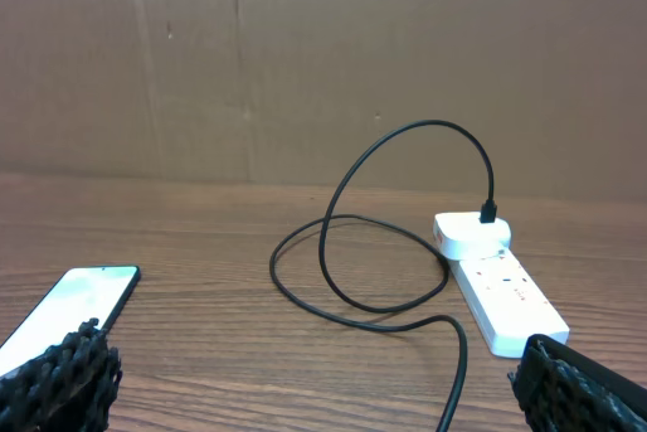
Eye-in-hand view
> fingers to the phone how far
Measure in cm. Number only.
36.6
